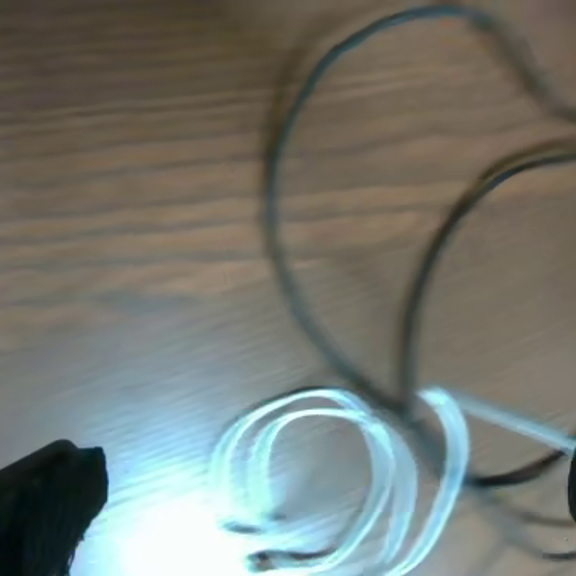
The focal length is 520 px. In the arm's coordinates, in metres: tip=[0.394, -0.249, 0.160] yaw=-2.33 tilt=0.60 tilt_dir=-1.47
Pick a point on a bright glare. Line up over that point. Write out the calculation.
Bright glare: pixel (154, 536)
Where the gripper would land: (197, 353)
Gap right in the picture ~ -0.019 m
Gap up in the picture ~ -0.086 m
Picture right, in the arm's axes = (cos(yaw), sin(yaw)) = (cos(-2.33), sin(-2.33)) = (-0.688, -0.725)
Picture up, in the arm's axes = (-sin(yaw), cos(yaw)) = (0.725, -0.688)
Move = gap right * picture right + gap up * picture up = -0.019 * (-0.688, -0.725) + (-0.086) * (0.725, -0.688) = (-0.049, 0.073) m
Target = tip + move = (0.394, -0.249) + (-0.049, 0.073) = (0.345, -0.176) m
Distance to move = sqrt((-0.049)**2 + 0.073**2) = 0.088 m
Lined up before moving (within 0.02 m)? 0.088 >= 0.02, so no
